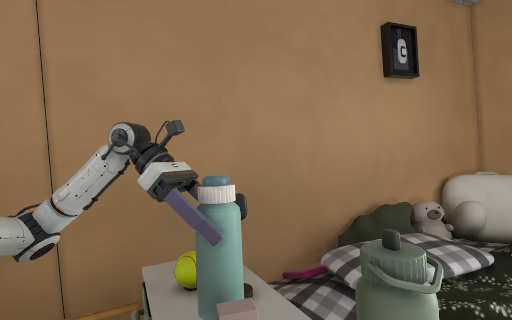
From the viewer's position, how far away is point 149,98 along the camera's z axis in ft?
4.16

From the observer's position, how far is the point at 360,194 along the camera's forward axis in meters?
1.73

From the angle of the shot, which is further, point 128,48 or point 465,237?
point 465,237

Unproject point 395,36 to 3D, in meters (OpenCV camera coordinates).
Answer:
(0.855, -0.757, 1.832)

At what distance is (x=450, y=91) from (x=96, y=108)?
2.21 meters

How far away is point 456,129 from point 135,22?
213.1cm

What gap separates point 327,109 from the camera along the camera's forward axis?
64.97 inches

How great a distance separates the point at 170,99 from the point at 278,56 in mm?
600

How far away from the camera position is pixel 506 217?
5.671 feet

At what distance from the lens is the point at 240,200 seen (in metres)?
0.74

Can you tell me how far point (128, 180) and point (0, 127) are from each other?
1.520 feet

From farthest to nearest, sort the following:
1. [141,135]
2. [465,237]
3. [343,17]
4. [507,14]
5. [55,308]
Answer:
[507,14] → [465,237] → [343,17] → [55,308] → [141,135]

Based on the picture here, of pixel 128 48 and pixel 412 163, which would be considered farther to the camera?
pixel 412 163

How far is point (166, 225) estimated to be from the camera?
1286 millimetres

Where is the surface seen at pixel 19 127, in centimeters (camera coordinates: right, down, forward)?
(-85.7, -11.8, 108.3)

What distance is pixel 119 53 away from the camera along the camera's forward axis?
1225mm

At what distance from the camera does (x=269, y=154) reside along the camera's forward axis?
58.95 inches

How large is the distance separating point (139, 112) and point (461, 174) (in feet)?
7.06

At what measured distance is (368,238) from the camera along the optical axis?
4.785ft

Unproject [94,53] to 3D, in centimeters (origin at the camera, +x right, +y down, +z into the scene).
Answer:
(-64.2, -42.3, 118.7)

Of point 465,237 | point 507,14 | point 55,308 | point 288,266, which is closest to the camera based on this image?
point 55,308

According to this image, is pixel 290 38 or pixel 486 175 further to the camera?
pixel 486 175

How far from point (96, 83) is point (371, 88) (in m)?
1.46
